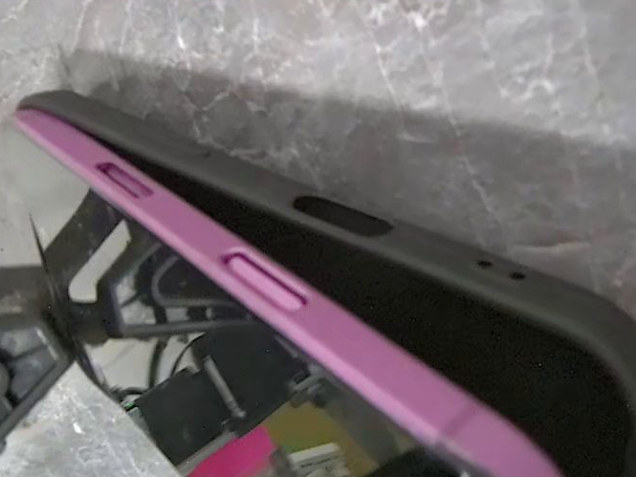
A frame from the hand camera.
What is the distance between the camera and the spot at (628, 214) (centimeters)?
7.8 cm
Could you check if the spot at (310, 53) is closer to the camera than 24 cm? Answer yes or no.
Yes
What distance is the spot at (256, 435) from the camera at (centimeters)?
12.7 cm
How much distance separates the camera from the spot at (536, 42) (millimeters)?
79 mm
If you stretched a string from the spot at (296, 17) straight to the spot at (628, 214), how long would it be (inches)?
2.4 in
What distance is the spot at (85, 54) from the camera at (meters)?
0.156 m
